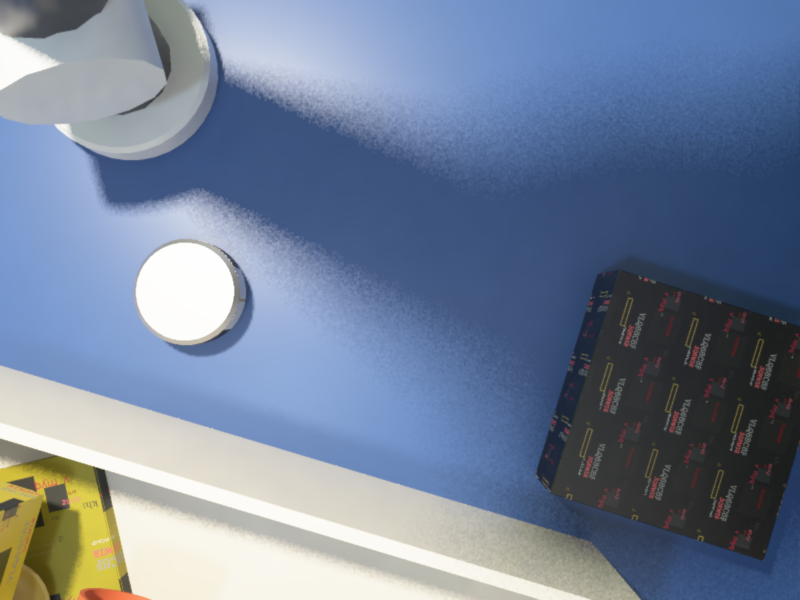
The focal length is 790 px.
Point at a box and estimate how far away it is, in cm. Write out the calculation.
Location: (678, 413)
Edge pixels: (647, 523), (717, 300)
Span in the image = √((717 − 647)² + (523 − 300)²) = 234 px
Actual span ≈ 17.5 cm
Distance from the camera = focal length × actual span / span in the image = 790 × 17.5 / 234 = 59.1 cm
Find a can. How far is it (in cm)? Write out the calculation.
Location: (189, 292)
Edge pixels: (133, 292), (245, 292)
Span in the image = 245 − 133 = 112 px
Actual span ≈ 8.8 cm
Distance from the camera = focal length × actual span / span in the image = 790 × 8.8 / 112 = 62.1 cm
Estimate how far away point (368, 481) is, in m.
0.64
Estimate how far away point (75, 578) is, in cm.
63.7
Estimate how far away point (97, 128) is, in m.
0.63
